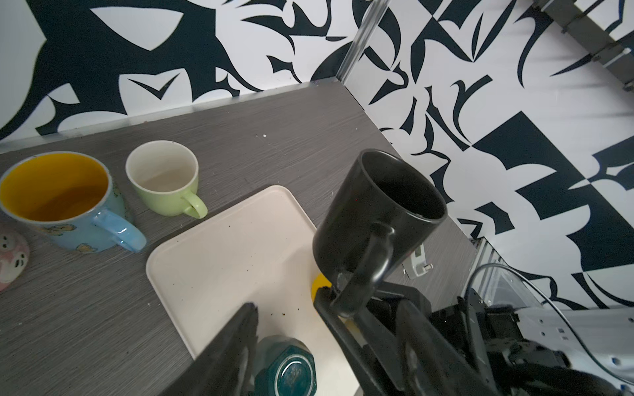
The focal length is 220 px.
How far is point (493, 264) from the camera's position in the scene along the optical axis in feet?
2.174

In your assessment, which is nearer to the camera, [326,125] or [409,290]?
[409,290]

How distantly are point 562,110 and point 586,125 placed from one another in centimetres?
5.6

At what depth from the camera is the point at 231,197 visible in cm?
43.8

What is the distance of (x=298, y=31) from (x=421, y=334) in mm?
657

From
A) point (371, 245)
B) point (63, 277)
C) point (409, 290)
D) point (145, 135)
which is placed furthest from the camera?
point (145, 135)

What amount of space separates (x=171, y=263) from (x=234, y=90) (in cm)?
41.1

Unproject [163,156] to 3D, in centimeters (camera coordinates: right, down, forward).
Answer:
(-24.8, -4.7, 33.9)

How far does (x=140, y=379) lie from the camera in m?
0.281

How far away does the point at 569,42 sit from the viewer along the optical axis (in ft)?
1.513

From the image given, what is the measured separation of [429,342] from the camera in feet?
0.230

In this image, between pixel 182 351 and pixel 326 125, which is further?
pixel 326 125

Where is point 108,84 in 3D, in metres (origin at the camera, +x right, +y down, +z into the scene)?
(-0.372, -0.168, 0.378)

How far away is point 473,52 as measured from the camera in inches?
22.51

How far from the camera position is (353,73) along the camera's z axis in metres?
0.821

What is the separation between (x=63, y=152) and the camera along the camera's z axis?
25.4cm

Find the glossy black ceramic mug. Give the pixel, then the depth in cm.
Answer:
[374, 212], 15.4 cm

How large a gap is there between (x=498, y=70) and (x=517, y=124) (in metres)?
0.137
